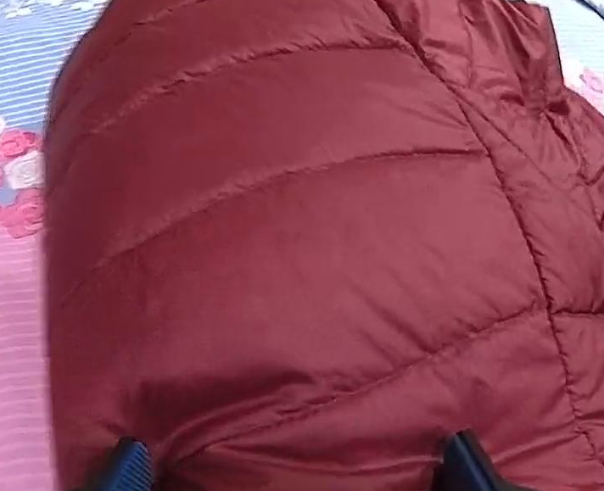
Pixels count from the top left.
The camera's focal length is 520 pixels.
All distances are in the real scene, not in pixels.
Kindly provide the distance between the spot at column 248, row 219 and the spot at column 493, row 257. 6.0 cm.
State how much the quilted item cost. Can't tell from the photo
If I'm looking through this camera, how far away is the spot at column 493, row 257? 12.4 cm.
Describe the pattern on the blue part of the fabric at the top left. Thin light and blue stripes
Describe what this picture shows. A dark red quilted puffer garment lies on a striped pink and blue cloth with flower decorations, with two dark gripper tips at the bottom edge.
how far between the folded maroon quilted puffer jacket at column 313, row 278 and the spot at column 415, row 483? 4.9 cm.
